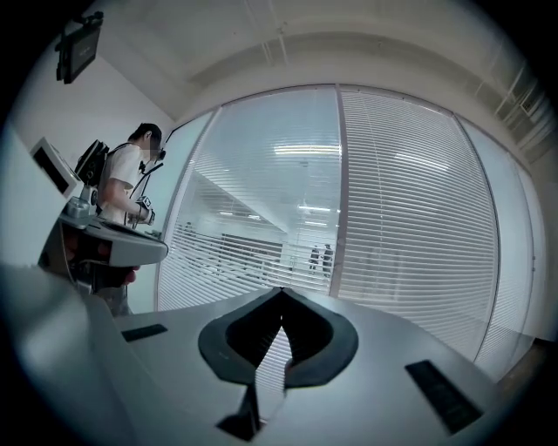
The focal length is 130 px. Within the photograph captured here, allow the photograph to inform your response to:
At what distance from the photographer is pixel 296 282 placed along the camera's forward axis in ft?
0.917

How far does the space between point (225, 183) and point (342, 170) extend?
0.352m

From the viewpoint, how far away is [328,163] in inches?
12.03

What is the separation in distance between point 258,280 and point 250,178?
0.289 m

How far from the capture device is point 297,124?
0.359 meters

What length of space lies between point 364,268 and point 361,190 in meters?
0.171

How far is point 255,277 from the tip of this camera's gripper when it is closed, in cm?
23.2

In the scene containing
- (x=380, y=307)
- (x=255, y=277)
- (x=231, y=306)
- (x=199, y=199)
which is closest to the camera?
(x=231, y=306)

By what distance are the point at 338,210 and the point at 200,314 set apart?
28.9 cm

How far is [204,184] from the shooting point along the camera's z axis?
0.449m

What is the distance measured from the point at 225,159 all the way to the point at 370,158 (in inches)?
17.96

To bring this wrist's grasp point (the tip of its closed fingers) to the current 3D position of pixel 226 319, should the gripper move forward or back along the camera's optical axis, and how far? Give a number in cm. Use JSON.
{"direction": "back", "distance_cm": 5.2}

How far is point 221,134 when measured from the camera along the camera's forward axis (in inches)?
18.83

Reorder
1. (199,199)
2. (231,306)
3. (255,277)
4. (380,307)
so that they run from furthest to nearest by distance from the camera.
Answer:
(199,199)
(255,277)
(380,307)
(231,306)

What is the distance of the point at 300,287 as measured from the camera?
0.273 meters

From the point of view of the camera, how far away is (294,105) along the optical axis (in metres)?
0.382

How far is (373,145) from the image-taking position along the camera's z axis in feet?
0.886

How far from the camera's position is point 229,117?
488 millimetres

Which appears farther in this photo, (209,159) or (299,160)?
(209,159)

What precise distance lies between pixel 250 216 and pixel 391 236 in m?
0.340

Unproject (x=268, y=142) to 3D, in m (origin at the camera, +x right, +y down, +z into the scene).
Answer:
(-0.038, -0.252, 0.383)

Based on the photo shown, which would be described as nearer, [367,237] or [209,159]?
[367,237]

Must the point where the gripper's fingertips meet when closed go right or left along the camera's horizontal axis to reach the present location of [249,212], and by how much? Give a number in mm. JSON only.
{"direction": "left", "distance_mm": 76}

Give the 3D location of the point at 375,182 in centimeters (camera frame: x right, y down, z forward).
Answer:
(21.9, -8.9, 25.8)

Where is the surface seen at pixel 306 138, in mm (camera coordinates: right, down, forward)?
(77, -241, 340)

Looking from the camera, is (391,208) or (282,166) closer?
(391,208)

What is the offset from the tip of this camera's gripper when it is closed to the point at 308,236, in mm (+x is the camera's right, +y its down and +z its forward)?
(71, -18, 186)
